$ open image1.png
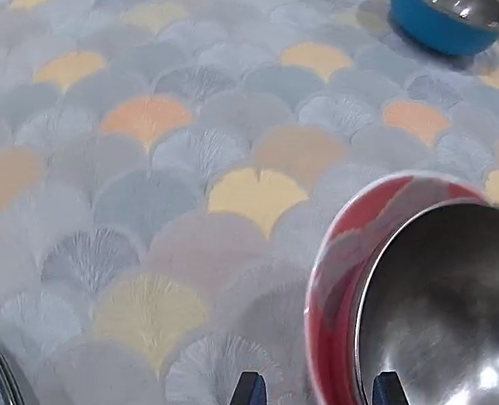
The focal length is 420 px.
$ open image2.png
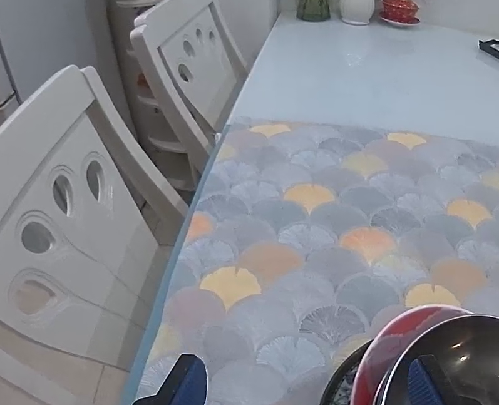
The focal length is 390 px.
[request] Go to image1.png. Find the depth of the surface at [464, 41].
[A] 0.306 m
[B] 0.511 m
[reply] A
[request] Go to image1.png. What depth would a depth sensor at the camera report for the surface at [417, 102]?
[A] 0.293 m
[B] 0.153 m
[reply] A
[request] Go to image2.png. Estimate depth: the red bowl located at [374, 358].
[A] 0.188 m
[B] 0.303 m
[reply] A
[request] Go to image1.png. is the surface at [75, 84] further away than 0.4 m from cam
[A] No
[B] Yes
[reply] A
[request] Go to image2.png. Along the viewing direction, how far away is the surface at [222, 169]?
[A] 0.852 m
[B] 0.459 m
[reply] B
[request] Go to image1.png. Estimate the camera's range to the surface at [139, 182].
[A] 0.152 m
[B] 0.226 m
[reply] B
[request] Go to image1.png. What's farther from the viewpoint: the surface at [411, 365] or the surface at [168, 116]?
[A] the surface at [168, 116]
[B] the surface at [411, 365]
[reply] A
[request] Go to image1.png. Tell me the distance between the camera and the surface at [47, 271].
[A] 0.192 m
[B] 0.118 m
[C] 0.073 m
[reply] A
